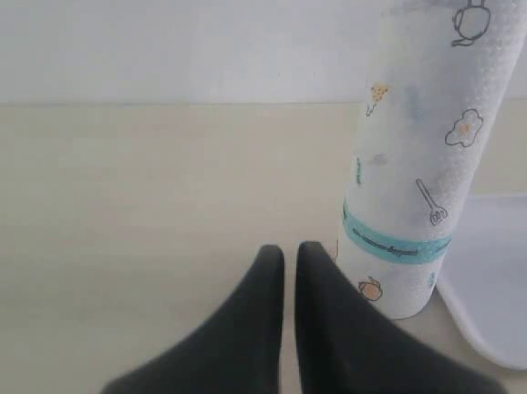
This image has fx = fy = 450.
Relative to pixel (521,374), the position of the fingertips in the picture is higher.
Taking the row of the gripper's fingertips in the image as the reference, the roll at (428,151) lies above it.
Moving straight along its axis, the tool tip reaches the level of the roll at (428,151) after 14.9 centimeters.
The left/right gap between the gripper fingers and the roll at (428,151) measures 7.9 centimeters to the right.
